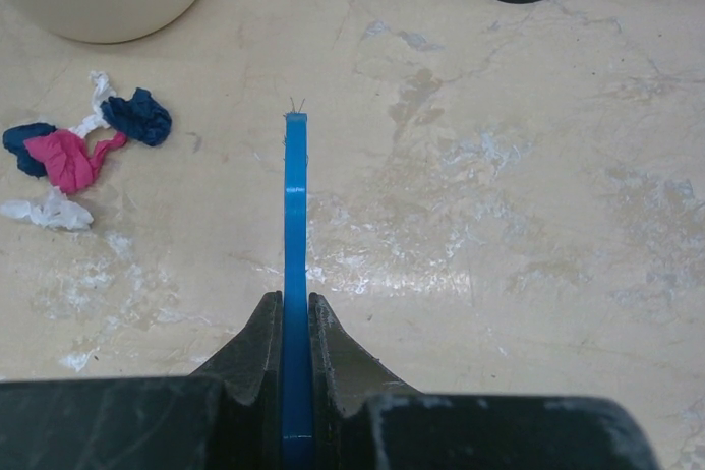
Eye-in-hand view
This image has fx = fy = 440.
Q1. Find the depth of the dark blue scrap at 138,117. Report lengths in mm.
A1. Its depth is about 371 mm.

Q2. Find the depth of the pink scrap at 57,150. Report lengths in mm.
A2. Its depth is about 356 mm.

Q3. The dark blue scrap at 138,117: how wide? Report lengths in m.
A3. It measures about 0.052 m.

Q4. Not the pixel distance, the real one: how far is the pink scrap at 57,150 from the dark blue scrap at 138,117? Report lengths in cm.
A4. About 7.0 cm, straight-line.

